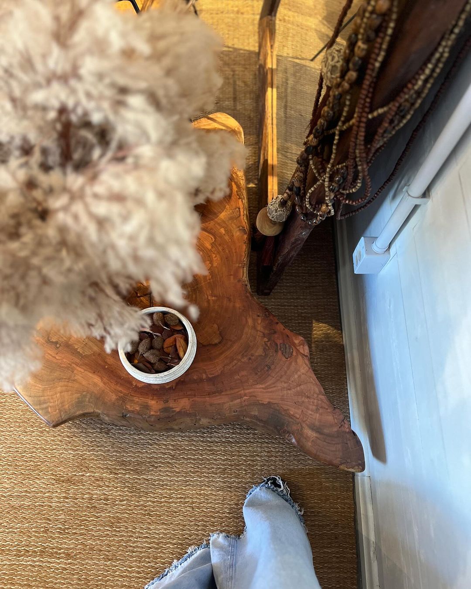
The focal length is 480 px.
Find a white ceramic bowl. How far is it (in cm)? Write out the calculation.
Location: (172, 371)
Edge pixels: (141, 380), (189, 322)
Apparent size = sqrt((189 - 141)^2 + (380 - 322)^2) = 75 px
Physical size: about 12.5 cm
Depth = focal length * physical size / apparent size = 480 * 12.5 / 75 = 80.0 cm
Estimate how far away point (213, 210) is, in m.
0.918
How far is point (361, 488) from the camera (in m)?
1.092
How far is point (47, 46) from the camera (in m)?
0.501
